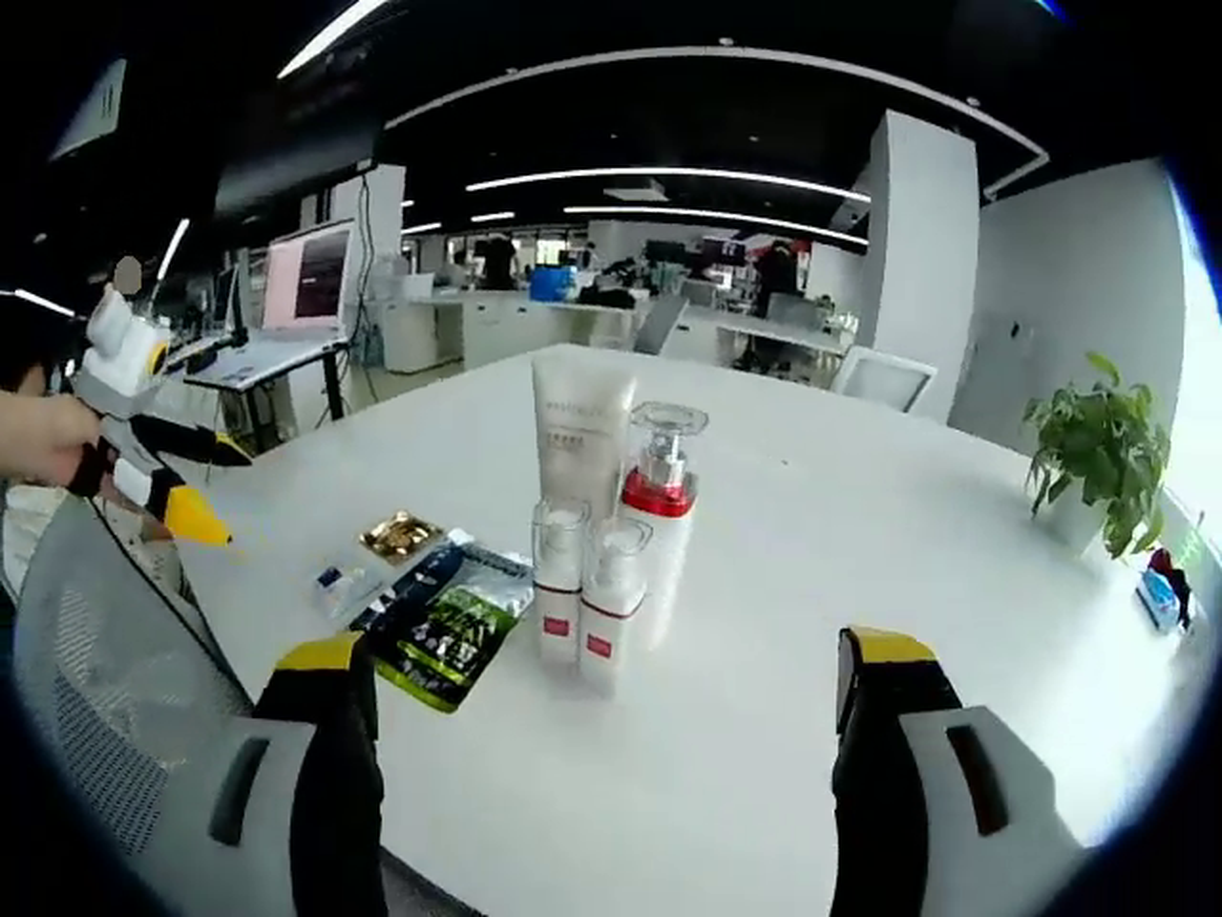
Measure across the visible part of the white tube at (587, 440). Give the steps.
Physical size ≈ 5.0 cm
Edge pixels: (538, 433), (625, 446)
Size in pixels = √((625 − 538)² + (446 − 433)²) = 88 px
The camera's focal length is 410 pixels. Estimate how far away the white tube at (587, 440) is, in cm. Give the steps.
Distance from the camera = focal length × physical size ÷ size in pixels = 410 × 5.0 ÷ 88 = 23.3 cm
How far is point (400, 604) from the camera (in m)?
0.27
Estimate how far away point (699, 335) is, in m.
2.28
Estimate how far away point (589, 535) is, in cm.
18.9
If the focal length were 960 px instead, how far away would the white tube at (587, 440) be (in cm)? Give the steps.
Distance from the camera = focal length × physical size ÷ size in pixels = 960 × 5.0 ÷ 88 = 54.5 cm
